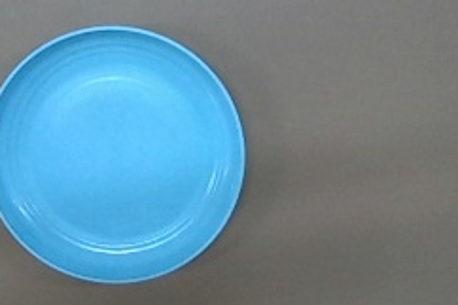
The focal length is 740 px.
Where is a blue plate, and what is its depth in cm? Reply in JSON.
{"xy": [114, 156], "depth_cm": 57.3}
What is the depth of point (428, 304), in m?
0.599
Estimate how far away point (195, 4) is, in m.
0.562
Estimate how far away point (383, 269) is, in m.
0.594
